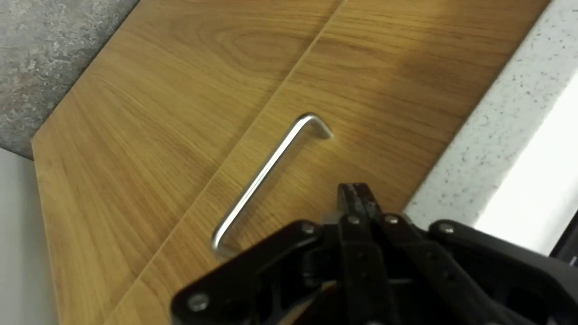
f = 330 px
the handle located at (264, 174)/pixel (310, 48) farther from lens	Pixel (310, 48)
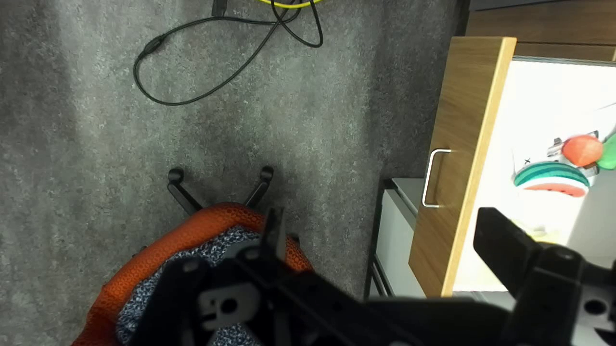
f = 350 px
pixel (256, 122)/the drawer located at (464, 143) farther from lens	Pixel (256, 122)
